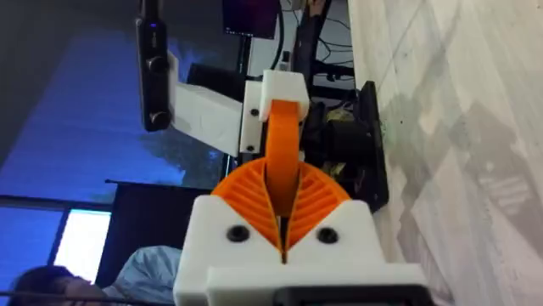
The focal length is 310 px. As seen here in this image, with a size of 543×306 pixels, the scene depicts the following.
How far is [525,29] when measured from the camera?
22.7 cm

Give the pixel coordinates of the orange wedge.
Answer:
(284, 139)

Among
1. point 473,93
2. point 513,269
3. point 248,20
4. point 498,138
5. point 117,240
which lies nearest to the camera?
point 513,269

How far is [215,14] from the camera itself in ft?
8.523

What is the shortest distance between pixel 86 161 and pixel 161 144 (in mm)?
512

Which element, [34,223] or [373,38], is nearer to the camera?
[373,38]

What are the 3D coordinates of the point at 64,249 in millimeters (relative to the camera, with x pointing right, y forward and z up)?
(-1372, 2019, -658)

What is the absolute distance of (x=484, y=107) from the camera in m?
0.256

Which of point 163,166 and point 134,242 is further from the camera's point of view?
point 163,166

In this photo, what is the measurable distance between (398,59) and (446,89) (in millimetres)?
127

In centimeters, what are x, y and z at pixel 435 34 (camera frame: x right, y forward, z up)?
(17.5, 33.9, 12.5)

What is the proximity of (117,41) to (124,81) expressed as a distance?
366mm

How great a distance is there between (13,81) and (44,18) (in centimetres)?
57.2

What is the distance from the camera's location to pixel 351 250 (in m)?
0.123

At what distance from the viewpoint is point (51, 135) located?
2192 mm

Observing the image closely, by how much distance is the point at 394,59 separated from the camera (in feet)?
1.415

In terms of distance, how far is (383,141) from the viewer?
0.438 m

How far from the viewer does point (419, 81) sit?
0.361 m
